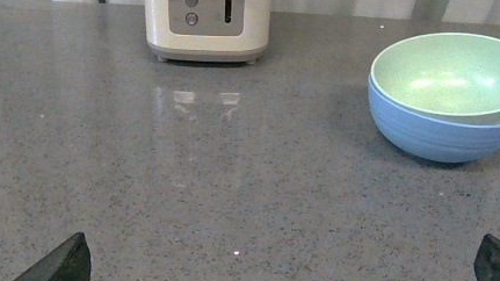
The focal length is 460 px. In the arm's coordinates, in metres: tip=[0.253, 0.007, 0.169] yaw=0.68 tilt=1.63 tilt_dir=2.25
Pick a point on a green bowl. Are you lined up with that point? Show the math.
Green bowl: pixel (456, 76)
Where the gripper would land if it went straight down: below the image
Offset right in the image ≈ 0.214 m
Offset up in the image ≈ 0.363 m
Image right, in the arm's axes = (cos(yaw), sin(yaw)) = (cos(0.68), sin(0.68)) = (0.778, 0.629)
Image up, in the arm's axes = (-sin(yaw), cos(yaw)) = (-0.629, 0.778)
Move = offset right × image right + offset up × image up = 0.214 × (0.778, 0.629) + 0.363 × (-0.629, 0.778) = (-0.062, 0.417) m
Target = tip + move = (0.253, 0.007) + (-0.062, 0.417) = (0.191, 0.424) m
Length of the move = √((-0.062)² + 0.417²) = 0.422 m
Lined up (within 0.02 m)? 0.422 ≥ 0.02, so no
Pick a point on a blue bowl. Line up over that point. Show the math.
Blue bowl: pixel (444, 132)
Where the gripper would land if it went straight down: below the image
Offset right in the image ≈ 0.160 m
Offset up in the image ≈ 0.252 m
Image right, in the arm's axes = (cos(yaw), sin(yaw)) = (cos(0.68), sin(0.68)) = (0.778, 0.629)
Image up, in the arm's axes = (-sin(yaw), cos(yaw)) = (-0.629, 0.778)
Move = offset right × image right + offset up × image up = 0.160 × (0.778, 0.629) + 0.252 × (-0.629, 0.778) = (-0.034, 0.297) m
Target = tip + move = (0.253, 0.007) + (-0.034, 0.297) = (0.219, 0.304) m
Length of the move = √((-0.034)² + 0.297²) = 0.299 m
Lined up before the move (within 0.02 m)? 0.299 ≥ 0.02, so no
